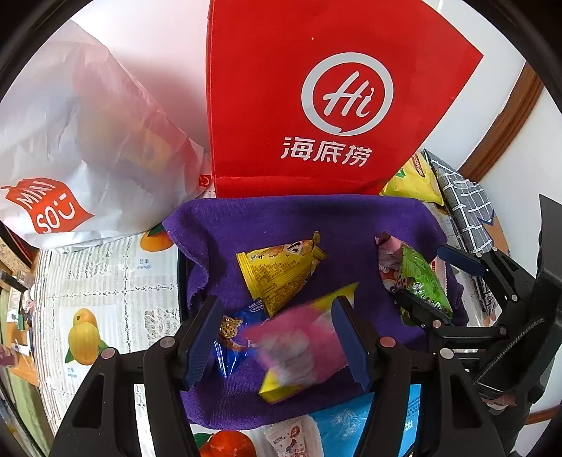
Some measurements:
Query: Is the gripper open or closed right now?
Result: It's open
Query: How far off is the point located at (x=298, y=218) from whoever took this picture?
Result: The camera is 243 millimeters from the point located at (x=298, y=218).
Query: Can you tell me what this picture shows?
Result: A black gripper reaches over a purple open container holding several colourful packets, with a red bag, a white plastic bag and a fruit-patterned cloth around it.
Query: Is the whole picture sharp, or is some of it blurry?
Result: Most of it is sharp, but the pink area near the gripper fingers is blurred.
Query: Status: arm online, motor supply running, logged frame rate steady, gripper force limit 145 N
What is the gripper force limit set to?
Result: The gripper force limit is 145 N.
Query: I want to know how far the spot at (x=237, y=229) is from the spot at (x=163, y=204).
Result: Approximately 83 millimeters.
